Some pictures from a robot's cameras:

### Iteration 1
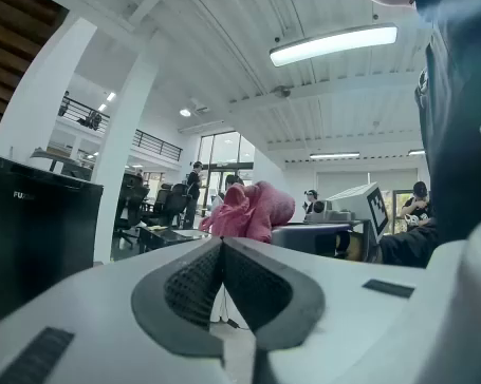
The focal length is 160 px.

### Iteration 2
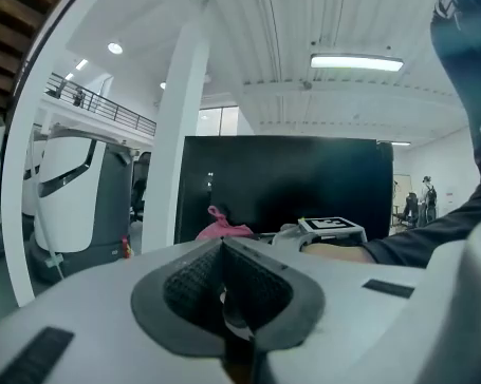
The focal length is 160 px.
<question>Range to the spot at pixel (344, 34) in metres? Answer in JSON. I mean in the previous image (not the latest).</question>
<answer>{"estimate_m": 0.813}</answer>
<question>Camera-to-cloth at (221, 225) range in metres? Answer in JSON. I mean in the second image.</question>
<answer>{"estimate_m": 0.283}</answer>
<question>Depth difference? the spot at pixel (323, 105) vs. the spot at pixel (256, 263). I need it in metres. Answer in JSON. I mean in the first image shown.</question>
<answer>{"estimate_m": 2.248}</answer>
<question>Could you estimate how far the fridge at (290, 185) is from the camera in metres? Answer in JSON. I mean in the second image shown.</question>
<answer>{"estimate_m": 0.261}</answer>
